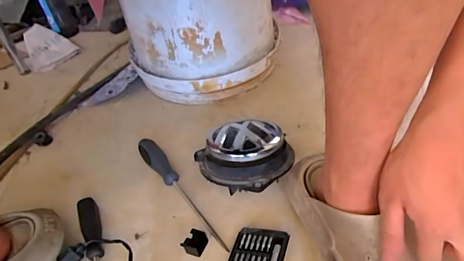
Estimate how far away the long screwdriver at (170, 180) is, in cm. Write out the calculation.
Opposite edges: (140, 140), (229, 251)
Physical size across the line of sight: about 20.1 cm
Apparent size = sqrt((229 - 140)^2 + (251 - 140)^2) = 142 px
Focal length: about 350 px
Depth = focal length * physical size / apparent size = 350 * 20.1 / 142 = 49.5 cm
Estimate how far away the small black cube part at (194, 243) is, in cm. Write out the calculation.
Opposite edges: (204, 231), (187, 254)
Physical size across the line of sight: about 3.5 cm
Apparent size = sqrt((204 - 187)^2 + (254 - 231)^2) = 29 px
Depth = focal length * physical size / apparent size = 350 * 3.5 / 29 = 42.2 cm
